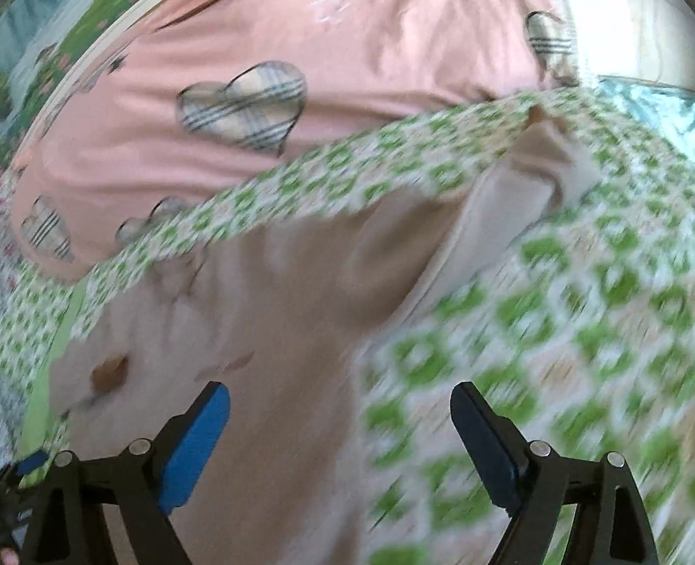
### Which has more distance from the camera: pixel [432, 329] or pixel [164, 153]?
pixel [164, 153]

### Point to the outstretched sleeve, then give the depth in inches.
[515, 183], 8.7 in

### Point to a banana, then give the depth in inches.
No banana in view.

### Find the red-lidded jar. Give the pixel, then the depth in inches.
Not in this picture.

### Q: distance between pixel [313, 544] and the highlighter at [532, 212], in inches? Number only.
Not in frame.

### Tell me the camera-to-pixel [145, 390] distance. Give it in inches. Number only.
11.3

